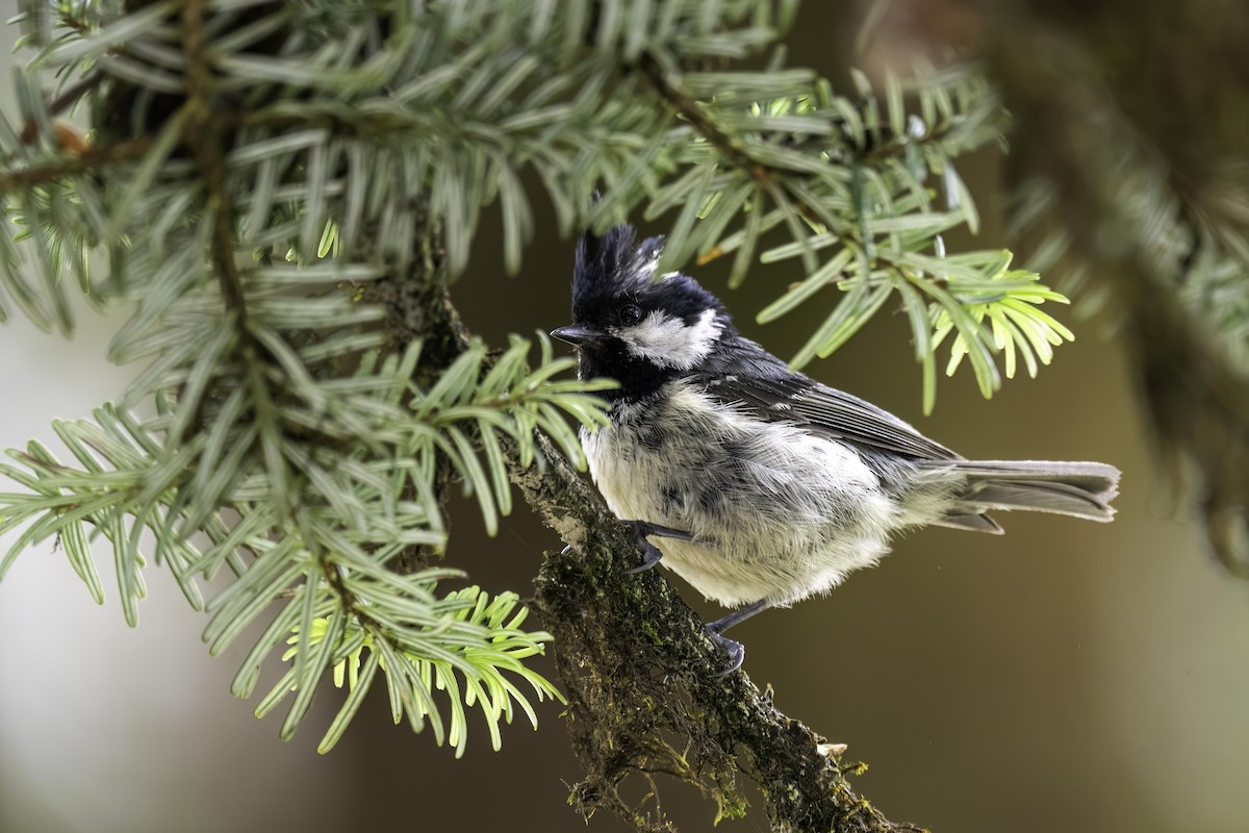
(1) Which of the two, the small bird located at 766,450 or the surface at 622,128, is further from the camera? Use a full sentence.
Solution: Given the small bird located at 766,450 and the surface at 622,128, the farther one from the lens is the small bird located at 766,450.
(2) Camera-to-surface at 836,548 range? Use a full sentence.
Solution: In this image, the depth of the surface at 836,548 is roughly 25.7 cm.
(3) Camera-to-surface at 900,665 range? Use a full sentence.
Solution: The camera is separated from the surface at 900,665 by 30.7 cm.
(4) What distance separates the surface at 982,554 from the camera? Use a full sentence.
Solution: Relative to the camera, the surface at 982,554 sits at a depth of 31.4 cm.
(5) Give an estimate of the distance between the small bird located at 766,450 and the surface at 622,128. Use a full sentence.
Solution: A string stretched from the small bird located at 766,450 to the surface at 622,128 would measure 12.4 cm.
